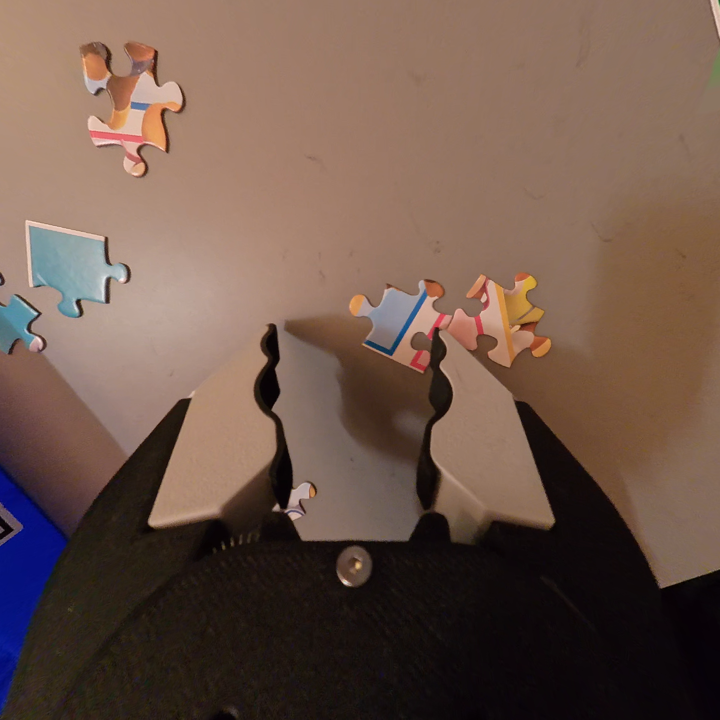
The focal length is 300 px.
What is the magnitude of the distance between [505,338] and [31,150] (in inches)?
9.58

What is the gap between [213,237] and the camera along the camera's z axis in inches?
5.81

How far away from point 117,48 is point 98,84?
0.017 metres

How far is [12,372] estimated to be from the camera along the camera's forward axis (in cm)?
16.9

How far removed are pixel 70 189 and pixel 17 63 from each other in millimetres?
51

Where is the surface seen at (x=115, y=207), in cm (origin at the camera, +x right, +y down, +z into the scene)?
(-11.8, -7.4, 14.6)

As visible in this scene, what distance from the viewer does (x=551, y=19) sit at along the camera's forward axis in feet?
0.398

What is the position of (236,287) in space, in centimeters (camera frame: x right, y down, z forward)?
(-6.2, -3.7, 15.3)

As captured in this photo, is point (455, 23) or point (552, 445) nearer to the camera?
point (552, 445)

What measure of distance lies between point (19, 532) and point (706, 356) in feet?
1.269

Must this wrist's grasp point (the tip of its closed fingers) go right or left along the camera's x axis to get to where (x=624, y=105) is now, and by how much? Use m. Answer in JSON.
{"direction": "right", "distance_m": 0.111}

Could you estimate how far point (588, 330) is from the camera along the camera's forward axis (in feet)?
0.496

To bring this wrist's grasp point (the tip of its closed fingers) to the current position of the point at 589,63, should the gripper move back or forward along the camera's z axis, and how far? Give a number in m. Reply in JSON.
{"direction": "back", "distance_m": 0.028}

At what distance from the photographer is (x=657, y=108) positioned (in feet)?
0.416

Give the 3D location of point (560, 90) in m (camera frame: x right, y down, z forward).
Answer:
(0.084, -0.113, 0.127)

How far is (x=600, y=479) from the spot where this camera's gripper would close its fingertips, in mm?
160

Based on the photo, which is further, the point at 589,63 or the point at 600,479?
the point at 600,479

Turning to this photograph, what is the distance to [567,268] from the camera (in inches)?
5.68

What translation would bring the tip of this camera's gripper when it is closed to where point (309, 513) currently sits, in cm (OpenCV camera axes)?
(-3.1, 10.8, 3.2)

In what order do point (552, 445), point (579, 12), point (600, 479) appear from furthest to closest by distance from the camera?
point (600, 479) > point (579, 12) > point (552, 445)

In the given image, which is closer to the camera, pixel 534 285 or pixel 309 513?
pixel 534 285

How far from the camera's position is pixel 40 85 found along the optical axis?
134mm

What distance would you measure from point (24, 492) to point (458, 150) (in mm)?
313

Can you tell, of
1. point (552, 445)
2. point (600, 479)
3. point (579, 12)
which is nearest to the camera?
point (552, 445)

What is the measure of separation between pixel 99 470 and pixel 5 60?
0.669 ft

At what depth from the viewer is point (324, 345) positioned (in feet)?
0.521

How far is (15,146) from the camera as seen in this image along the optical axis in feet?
0.461
